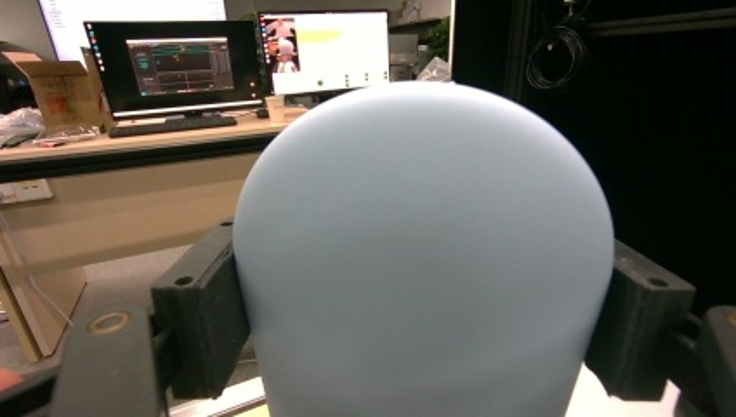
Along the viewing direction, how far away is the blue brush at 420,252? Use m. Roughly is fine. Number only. 0.07
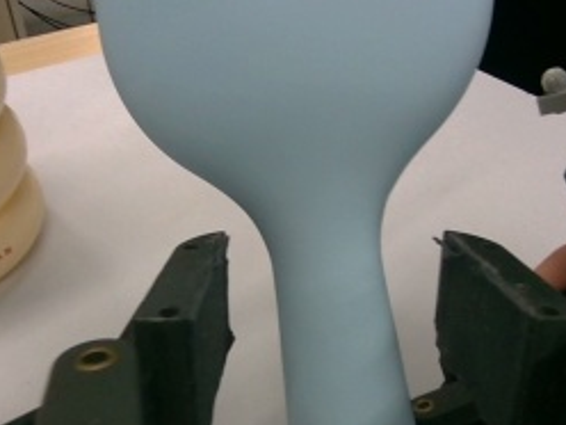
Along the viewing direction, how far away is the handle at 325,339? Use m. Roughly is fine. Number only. 0.08
